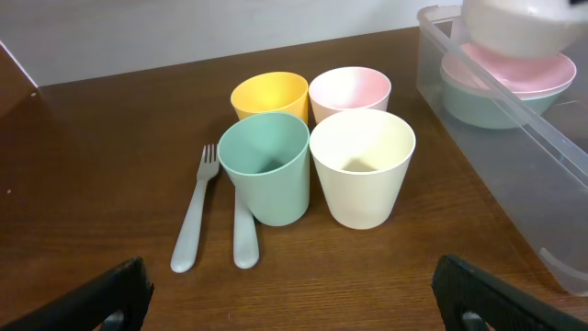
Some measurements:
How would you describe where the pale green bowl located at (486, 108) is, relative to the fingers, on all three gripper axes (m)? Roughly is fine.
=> right by 0.16m / up by 0.00m / forward by 0.18m
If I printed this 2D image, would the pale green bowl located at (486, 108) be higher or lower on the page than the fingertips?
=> higher
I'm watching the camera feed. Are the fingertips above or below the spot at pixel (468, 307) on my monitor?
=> above
